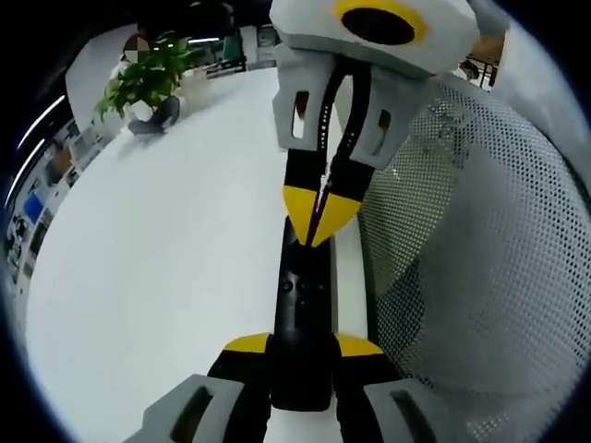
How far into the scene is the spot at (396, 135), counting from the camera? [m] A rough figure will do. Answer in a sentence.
The spot at (396, 135) sits 0.09 meters from the camera.
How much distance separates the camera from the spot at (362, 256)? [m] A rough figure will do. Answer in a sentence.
The camera is separated from the spot at (362, 256) by 0.16 meters.
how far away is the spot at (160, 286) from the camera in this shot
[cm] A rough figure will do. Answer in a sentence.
From the viewpoint of this photo, the spot at (160, 286) is 15 centimeters away.
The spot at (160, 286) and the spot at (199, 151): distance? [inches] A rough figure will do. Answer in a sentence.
The direct distance between the spot at (160, 286) and the spot at (199, 151) works out to 9 inches.
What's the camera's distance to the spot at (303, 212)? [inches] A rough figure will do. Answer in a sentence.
Measured from the camera, the spot at (303, 212) is 5 inches away.
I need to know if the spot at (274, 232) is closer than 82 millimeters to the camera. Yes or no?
no
